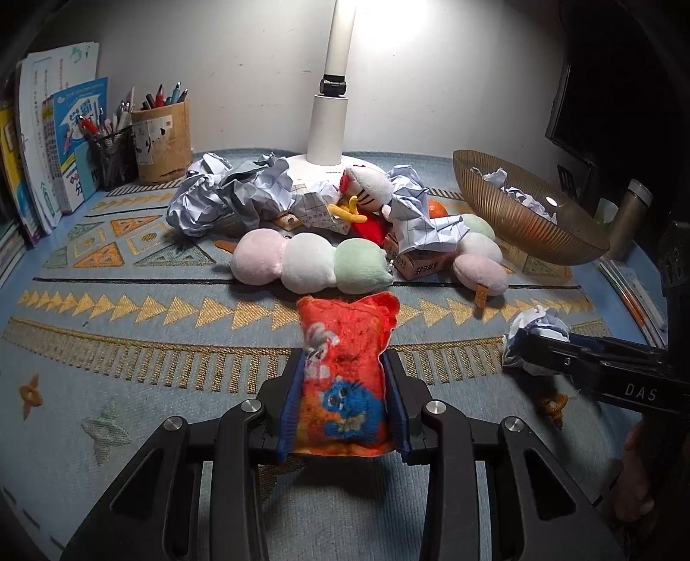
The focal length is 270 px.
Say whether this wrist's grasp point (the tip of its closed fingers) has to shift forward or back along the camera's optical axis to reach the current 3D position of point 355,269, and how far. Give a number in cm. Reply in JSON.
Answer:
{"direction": "forward", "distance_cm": 4.8}

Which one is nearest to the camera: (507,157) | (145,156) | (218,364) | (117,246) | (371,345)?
(371,345)

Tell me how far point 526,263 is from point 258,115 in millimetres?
444

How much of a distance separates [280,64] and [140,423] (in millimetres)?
455

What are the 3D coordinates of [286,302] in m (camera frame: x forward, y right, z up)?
(0.183, -0.039, -0.010)

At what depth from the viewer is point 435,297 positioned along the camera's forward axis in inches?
8.09

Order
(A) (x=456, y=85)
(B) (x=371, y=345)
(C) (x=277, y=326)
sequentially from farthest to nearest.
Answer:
(A) (x=456, y=85), (C) (x=277, y=326), (B) (x=371, y=345)

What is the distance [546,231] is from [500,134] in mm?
312

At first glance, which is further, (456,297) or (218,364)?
(456,297)

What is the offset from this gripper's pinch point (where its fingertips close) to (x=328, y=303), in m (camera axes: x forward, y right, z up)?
(0.000, -0.006, 0.027)

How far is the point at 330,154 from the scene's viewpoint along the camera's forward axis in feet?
1.099

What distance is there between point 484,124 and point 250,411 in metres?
0.537

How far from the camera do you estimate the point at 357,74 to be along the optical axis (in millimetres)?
312

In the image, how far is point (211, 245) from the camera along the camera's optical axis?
8.58 inches

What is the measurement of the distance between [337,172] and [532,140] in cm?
43.6

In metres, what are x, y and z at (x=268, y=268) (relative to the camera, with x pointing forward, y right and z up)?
(0.174, -0.050, 0.013)

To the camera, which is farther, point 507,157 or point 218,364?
point 507,157

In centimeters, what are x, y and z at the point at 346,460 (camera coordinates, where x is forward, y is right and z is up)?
(11.3, 0.2, -8.6)

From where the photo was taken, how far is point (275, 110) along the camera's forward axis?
0.342 meters

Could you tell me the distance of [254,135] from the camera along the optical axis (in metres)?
0.367

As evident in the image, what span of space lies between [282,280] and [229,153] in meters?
0.336

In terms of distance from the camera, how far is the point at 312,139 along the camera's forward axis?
0.323m

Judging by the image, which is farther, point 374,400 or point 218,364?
point 218,364

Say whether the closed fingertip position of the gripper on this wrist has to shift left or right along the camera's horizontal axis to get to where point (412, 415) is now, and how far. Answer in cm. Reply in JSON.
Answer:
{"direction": "right", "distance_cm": 2.2}

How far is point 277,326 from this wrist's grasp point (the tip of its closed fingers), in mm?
57

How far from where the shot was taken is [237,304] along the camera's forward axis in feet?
0.575

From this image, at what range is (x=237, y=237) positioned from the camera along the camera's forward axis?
231 mm
